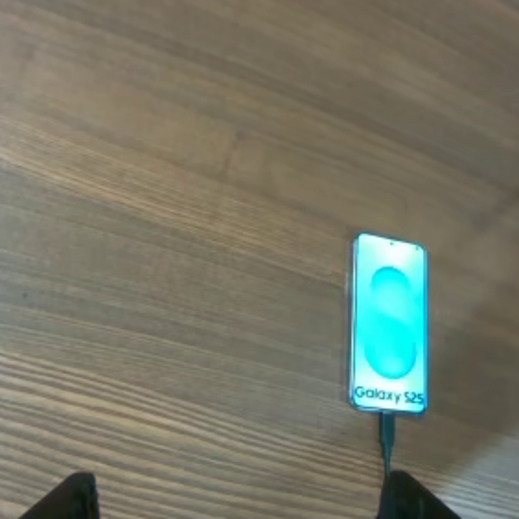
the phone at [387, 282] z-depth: 50cm
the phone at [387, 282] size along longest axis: 14cm
